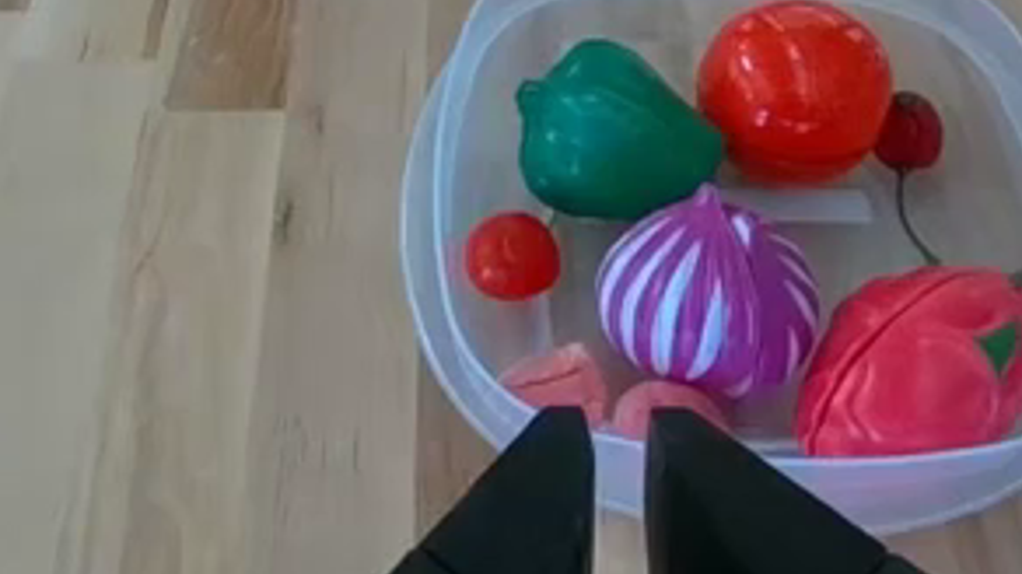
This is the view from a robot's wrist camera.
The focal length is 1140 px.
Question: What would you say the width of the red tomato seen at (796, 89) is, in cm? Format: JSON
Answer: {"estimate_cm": 5.5}

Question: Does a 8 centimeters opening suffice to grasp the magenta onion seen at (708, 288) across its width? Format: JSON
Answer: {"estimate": true}

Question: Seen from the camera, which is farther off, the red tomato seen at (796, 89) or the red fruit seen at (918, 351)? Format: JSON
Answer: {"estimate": "red tomato"}

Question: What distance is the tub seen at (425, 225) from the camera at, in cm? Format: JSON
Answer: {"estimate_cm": 33.9}

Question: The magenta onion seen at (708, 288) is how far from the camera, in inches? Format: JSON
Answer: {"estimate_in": 11.1}

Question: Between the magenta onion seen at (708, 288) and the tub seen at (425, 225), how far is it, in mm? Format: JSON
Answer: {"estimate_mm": 96}

